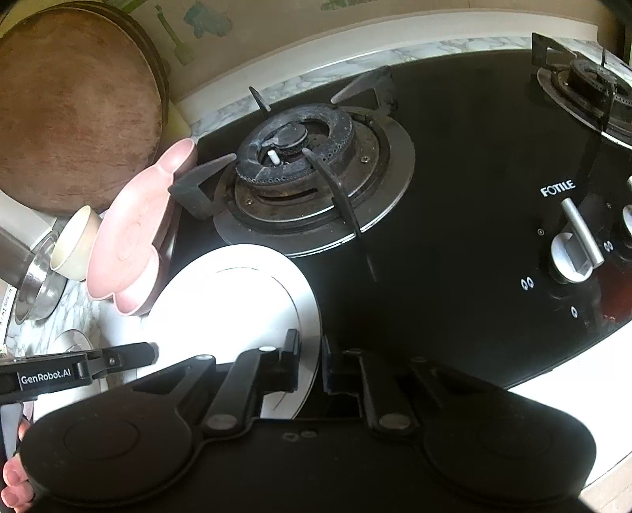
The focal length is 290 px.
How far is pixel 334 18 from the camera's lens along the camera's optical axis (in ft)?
1.098

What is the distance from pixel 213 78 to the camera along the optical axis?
40.1cm

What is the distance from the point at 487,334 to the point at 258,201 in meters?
0.216

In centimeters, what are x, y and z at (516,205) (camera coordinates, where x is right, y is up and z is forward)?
(16.4, 5.0, 18.7)

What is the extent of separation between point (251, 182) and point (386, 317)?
15.2 cm

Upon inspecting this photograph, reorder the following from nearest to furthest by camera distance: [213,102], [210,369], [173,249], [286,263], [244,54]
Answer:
[210,369] < [286,263] < [173,249] < [244,54] < [213,102]

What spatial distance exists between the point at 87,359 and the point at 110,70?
34.1cm

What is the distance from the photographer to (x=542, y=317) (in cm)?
14.7

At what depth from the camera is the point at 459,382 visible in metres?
0.071

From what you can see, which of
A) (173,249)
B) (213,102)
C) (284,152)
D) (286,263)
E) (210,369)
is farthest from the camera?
(213,102)

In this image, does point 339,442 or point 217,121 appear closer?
point 339,442

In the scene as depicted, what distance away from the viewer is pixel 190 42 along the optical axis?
33.7cm

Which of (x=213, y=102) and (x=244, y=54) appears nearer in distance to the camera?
(x=244, y=54)

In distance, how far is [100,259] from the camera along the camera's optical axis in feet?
1.071

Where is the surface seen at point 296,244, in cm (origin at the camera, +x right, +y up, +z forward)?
(-1.0, 1.9, 23.0)

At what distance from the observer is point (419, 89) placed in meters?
0.289

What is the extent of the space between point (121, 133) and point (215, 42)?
0.205 m

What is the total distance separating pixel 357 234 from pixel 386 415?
167 millimetres

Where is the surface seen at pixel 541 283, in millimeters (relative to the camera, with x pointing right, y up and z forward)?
(160, -10, 156)

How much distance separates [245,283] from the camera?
0.663 feet

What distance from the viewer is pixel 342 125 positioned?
9.15 inches

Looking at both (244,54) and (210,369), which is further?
(244,54)

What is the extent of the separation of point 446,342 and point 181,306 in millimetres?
193
